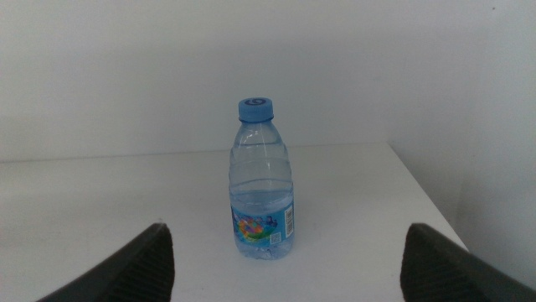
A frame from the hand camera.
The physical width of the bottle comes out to 0.061 m.
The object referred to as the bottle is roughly 0.166 m long.
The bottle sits 0.362 m from the camera.
